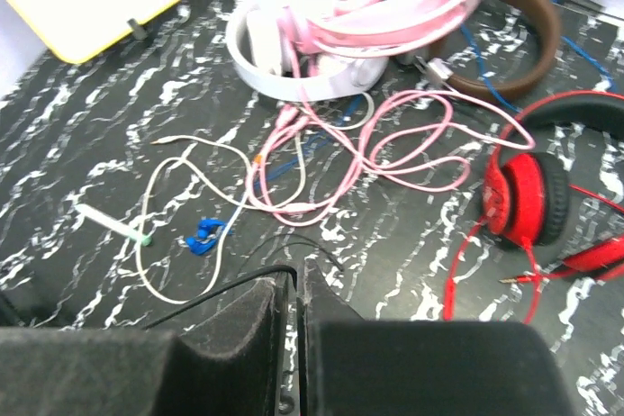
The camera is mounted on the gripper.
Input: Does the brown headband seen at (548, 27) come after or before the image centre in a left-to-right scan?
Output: after
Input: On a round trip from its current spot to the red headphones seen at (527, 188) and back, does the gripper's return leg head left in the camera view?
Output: yes
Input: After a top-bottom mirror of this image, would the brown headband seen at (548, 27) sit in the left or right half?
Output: right
